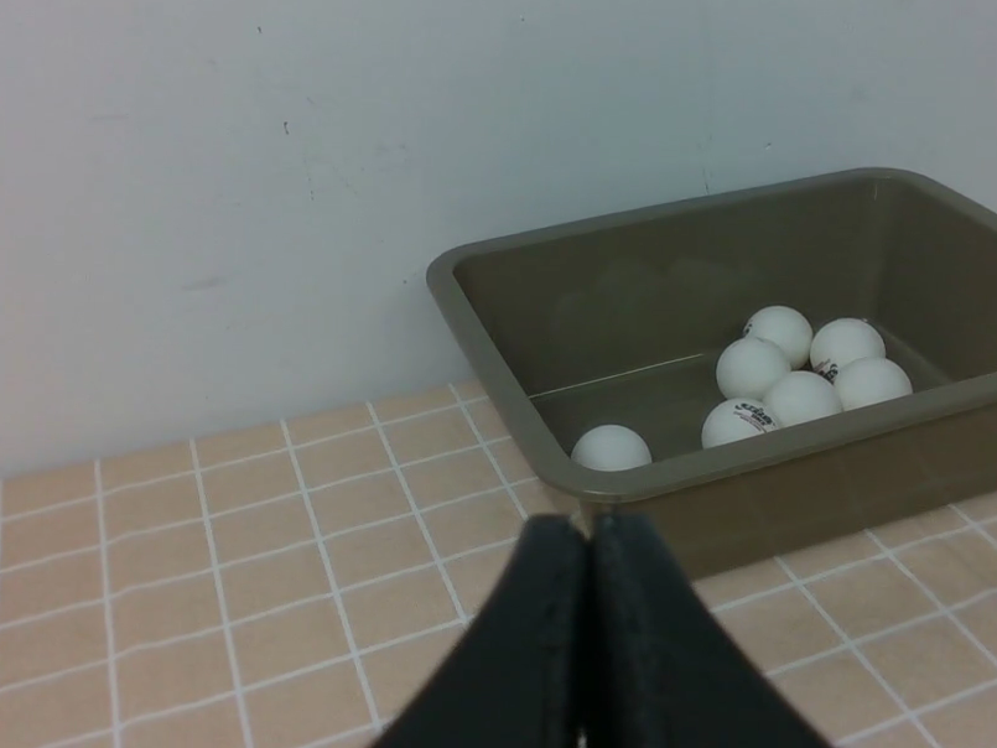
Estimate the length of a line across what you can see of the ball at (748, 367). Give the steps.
Real span ~ 3.8 cm
Edge pixels: (722, 392), (773, 345)
Apparent span = sqrt((773 - 722)**2 + (392 - 345)**2) = 69 px
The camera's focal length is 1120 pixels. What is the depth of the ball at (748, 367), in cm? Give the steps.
Depth = focal length * real span / apparent span = 1120 * 3.8 / 69 = 61.7 cm
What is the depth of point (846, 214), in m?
0.668
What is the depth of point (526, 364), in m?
0.635
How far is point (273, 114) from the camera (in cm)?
55.3
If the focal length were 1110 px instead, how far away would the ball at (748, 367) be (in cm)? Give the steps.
Depth = focal length * real span / apparent span = 1110 * 3.8 / 69 = 61.1 cm
